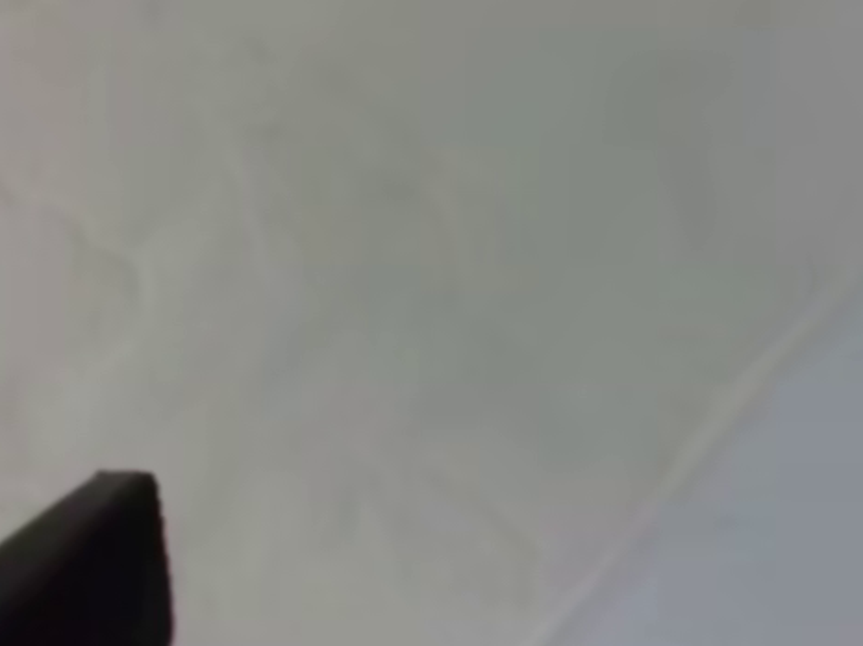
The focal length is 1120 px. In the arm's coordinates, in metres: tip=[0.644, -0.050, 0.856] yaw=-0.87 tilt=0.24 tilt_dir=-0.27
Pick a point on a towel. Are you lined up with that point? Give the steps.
Towel: at (393, 161)
Going straight down, the gripper lands at: (432, 251)
Offset right in the picture ~ -0.007 m
Offset up in the picture ~ 0.018 m
Picture right, in the arm's axes = (cos(yaw), sin(yaw)) = (cos(-0.87), sin(-0.87)) = (0.645, -0.764)
Picture up, in the arm's axes = (-sin(yaw), cos(yaw)) = (0.764, 0.645)
Move = offset right * picture right + offset up * picture up = -0.007 * (0.645, -0.764) + 0.018 * (0.764, 0.645) = (0.009, 0.017) m
Goal = tip + move = (0.644, -0.050) + (0.009, 0.017) = (0.653, -0.033) m
Length of the move = sqrt(0.009**2 + 0.017**2) = 0.019 m
Lined up (within 0.02 m)? 0.019 < 0.02, so yes
